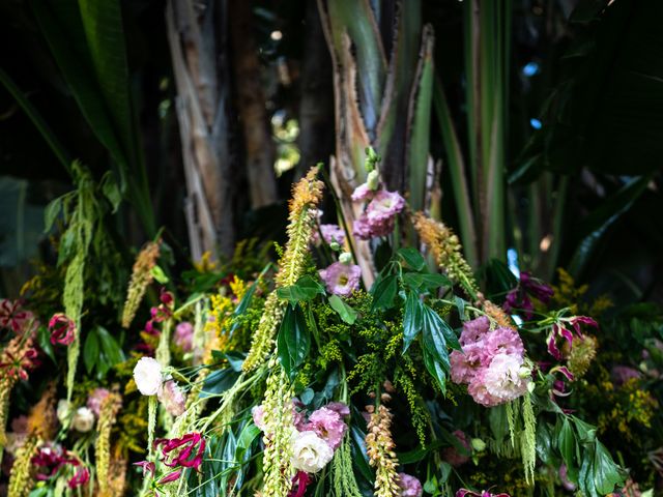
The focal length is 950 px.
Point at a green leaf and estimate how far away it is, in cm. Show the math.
Pixel: (293, 340)
Opposite edges: (290, 378), (295, 305)
Size in the image = √((295 - 290)² + (378 - 305)²) = 73 px
True size ≈ 8.4 cm
Depth = focal length · true size / size in the image = 950 · 8.4 / 73 = 109.3 cm
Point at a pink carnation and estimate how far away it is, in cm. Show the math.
Pixel: (503, 380)
Opposite edges: (496, 405), (511, 355)
Size in the image = √((511 - 496)² + (405 - 355)²) = 52 px
True size ≈ 6.0 cm
Depth = focal length · true size / size in the image = 950 · 6.0 / 52 = 109.6 cm
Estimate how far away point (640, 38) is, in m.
1.410
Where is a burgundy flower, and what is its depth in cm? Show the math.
Pixel: (525, 295)
Opposite edges: (505, 310), (544, 284)
Size in the image = √((544 - 505)² + (310 - 284)²) = 47 px
True size ≈ 6.6 cm
Depth = focal length · true size / size in the image = 950 · 6.6 / 47 = 133.4 cm
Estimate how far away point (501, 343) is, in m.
1.130
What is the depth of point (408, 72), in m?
1.450
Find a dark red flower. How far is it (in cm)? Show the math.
Pixel: (182, 450)
Opposite edges: (155, 446), (204, 450)
Size in the image = √((204 - 155)² + (450 - 446)²) = 49 px
True size ≈ 5.7 cm
Depth = focal length · true size / size in the image = 950 · 5.7 / 49 = 110.5 cm
